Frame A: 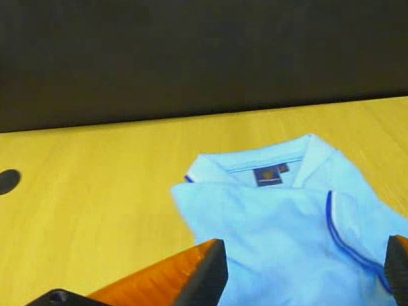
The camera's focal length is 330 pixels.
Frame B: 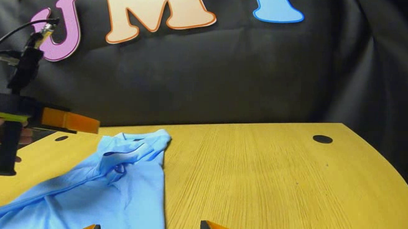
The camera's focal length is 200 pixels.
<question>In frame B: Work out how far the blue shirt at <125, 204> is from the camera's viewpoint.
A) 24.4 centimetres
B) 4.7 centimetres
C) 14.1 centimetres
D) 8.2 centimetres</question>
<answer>A</answer>
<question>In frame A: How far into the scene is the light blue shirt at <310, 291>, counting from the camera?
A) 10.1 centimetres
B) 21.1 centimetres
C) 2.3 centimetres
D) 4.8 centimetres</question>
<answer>B</answer>
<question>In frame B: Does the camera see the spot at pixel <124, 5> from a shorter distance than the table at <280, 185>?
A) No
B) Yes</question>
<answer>A</answer>
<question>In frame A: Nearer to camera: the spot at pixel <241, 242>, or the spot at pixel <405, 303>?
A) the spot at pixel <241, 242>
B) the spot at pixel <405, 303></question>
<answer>B</answer>
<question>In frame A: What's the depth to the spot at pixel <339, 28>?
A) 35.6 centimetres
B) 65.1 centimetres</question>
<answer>A</answer>
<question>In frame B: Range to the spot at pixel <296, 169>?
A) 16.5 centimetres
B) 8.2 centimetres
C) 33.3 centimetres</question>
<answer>C</answer>
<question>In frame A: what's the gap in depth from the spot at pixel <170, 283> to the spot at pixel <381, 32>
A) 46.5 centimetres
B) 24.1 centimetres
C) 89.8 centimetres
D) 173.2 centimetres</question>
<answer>B</answer>
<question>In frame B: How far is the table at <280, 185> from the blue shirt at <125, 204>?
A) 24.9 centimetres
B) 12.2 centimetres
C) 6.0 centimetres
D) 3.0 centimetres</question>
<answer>A</answer>
